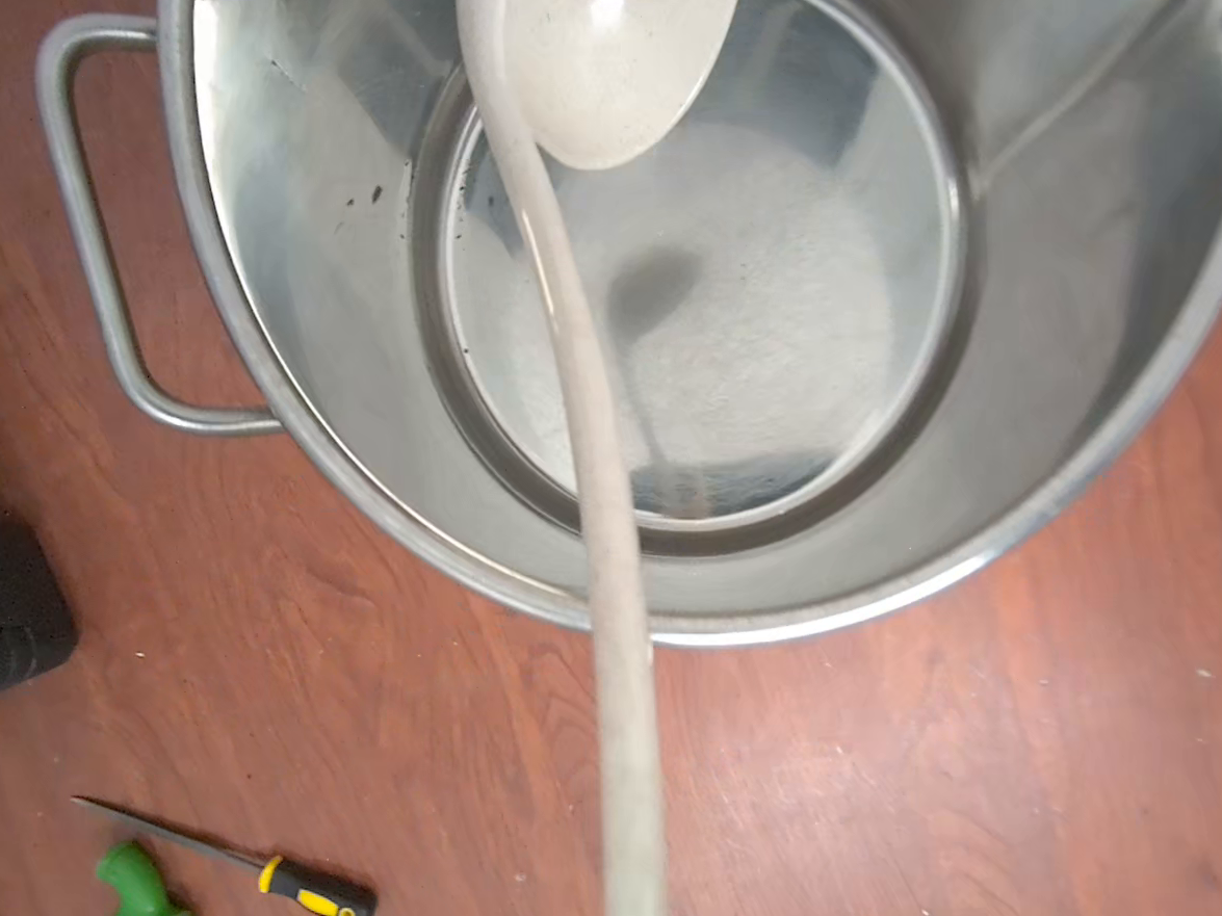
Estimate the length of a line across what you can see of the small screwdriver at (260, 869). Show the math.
True size ≈ 17.3 cm
Opposite edges: (74, 796), (373, 914)
Size in the image = √((373 − 74)² + (914 − 796)²) = 321 px
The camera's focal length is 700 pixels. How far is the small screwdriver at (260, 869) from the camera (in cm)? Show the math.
Distance = focal length × true size ÷ size in the image = 700 × 17.3 ÷ 321 = 37.7 cm
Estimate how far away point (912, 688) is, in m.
0.34
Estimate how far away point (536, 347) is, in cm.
33.0
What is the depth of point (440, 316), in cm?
32.8
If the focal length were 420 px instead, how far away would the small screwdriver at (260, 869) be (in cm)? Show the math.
Distance = focal length × true size ÷ size in the image = 420 × 17.3 ÷ 321 = 22.6 cm
